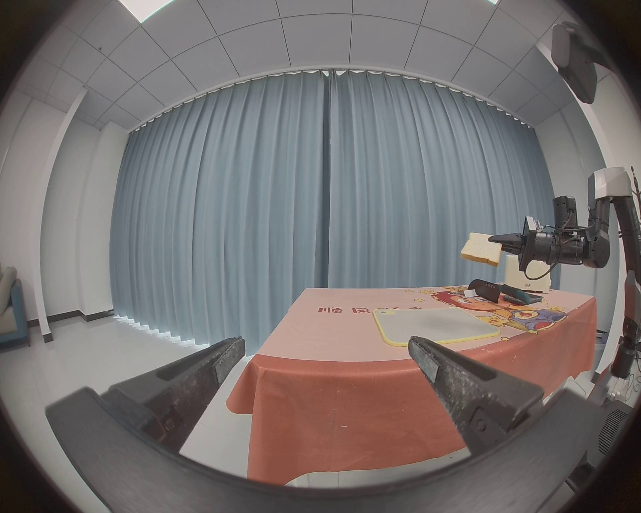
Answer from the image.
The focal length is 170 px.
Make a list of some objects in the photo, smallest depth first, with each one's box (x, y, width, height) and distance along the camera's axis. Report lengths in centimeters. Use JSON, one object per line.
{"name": "white board with yellow border", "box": [373, 307, 127, 40], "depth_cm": 31.0}
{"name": "blue curtain", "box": [328, 71, 226, 217], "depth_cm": 125.0}
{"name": "blue curtain", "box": [110, 72, 217, 282], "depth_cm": 134.5}

